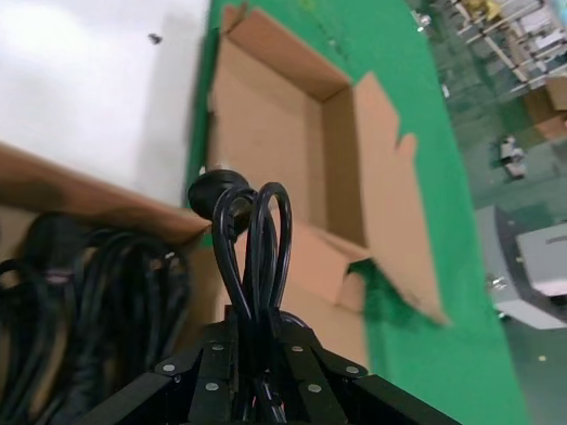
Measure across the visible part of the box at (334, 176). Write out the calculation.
Real size ≈ 45.3 cm
Edge pixels: (222, 27), (443, 322)
Apparent size = √((443 − 222)² + (322 − 27)²) = 369 px
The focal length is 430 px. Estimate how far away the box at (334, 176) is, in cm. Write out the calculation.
Depth = focal length × real size ÷ apparent size = 430 × 45.3 ÷ 369 = 52.8 cm
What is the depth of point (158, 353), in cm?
27.3
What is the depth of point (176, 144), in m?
0.409
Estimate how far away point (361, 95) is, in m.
0.569
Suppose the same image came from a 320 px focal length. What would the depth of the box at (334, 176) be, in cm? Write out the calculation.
Depth = focal length × real size ÷ apparent size = 320 × 45.3 ÷ 369 = 39.3 cm
